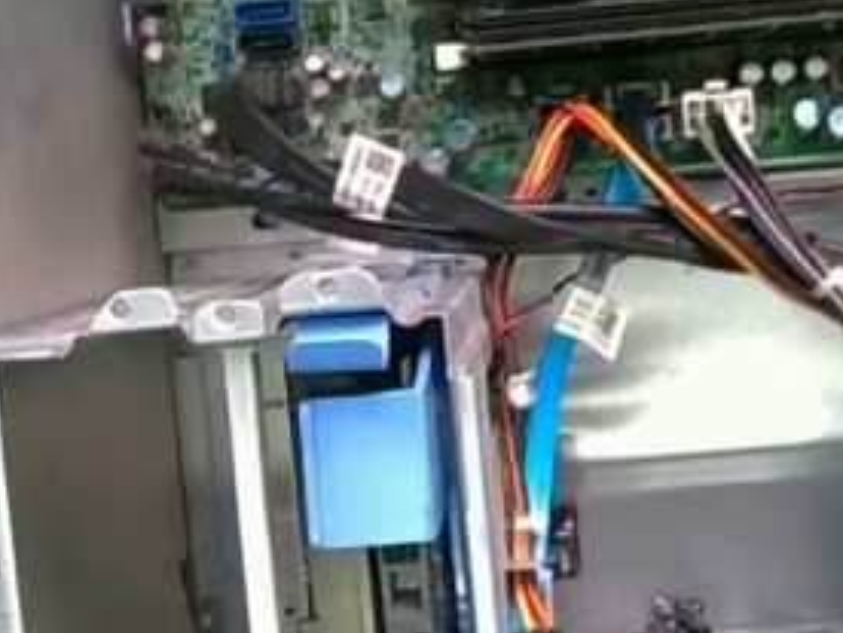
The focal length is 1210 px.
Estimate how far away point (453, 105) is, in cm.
34.3
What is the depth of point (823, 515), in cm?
36.2
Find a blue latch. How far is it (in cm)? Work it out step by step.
Position in the image: (361, 383)
Endpoints: (357, 317), (374, 546)
Apparent size = √((374 − 357)² + (546 − 317)²) = 230 px
True size ≈ 4.0 cm
Depth = focal length × true size / apparent size = 1210 × 4.0 / 230 = 21.0 cm
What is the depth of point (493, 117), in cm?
34.3
